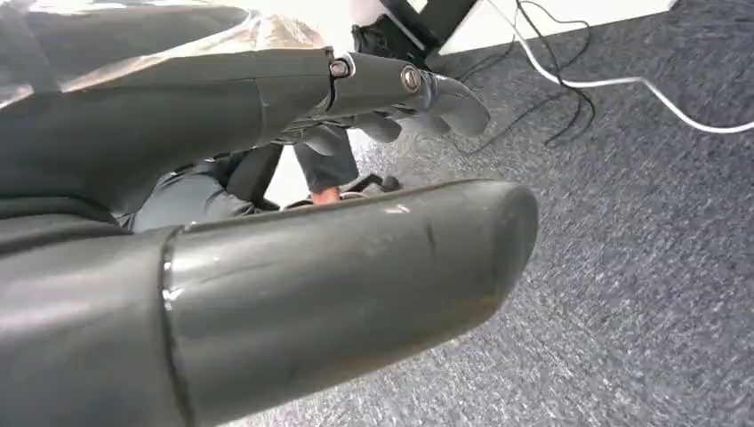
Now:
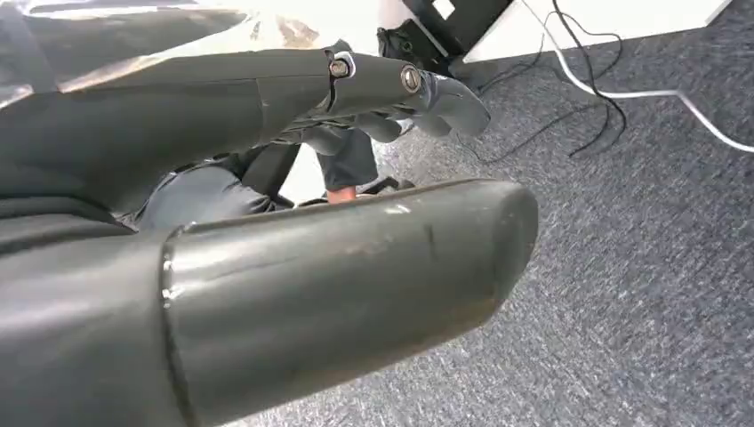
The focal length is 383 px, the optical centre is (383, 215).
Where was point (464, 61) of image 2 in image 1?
[440, 54]
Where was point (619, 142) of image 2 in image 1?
[591, 128]
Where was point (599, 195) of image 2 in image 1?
[574, 181]
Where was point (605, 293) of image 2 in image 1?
[583, 276]
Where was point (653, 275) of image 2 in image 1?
[627, 256]
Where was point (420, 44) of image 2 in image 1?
[395, 39]
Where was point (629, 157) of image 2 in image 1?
[600, 143]
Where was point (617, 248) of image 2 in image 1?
[593, 232]
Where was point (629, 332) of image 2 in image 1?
[606, 312]
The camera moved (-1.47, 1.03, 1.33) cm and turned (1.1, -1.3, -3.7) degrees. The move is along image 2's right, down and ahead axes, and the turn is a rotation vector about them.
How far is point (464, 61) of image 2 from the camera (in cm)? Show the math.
In image 1: (440, 54)
Lens distortion: small
With the camera's turn undone = (440, 54) rotated by (-1.1, 1.3, 3.7) degrees = (458, 66)
Disparity in x = 458 - 464 = -6 px, too small to triangulate
Depth by eye ≈ 124.4 cm
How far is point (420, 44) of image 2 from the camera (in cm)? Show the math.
In image 1: (395, 39)
Lens distortion: small
With the camera's turn undone = (395, 39) rotated by (-1.1, 1.3, 3.7) degrees = (415, 49)
Disparity in x = 415 - 420 = -5 px, too small to triangulate
Depth by eye ≈ 119.3 cm
